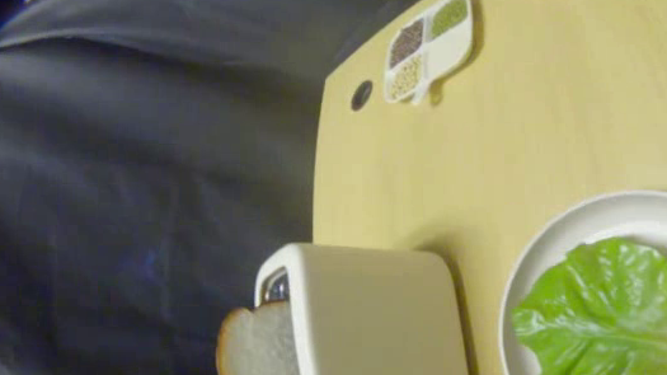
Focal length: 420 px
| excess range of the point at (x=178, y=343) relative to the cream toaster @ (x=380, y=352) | 442 millimeters |
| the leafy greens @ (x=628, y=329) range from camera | 203 millimeters |
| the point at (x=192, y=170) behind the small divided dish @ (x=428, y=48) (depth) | 329 millimeters |
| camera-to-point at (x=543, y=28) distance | 376 millimeters |
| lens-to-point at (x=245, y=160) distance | 873 millimeters |
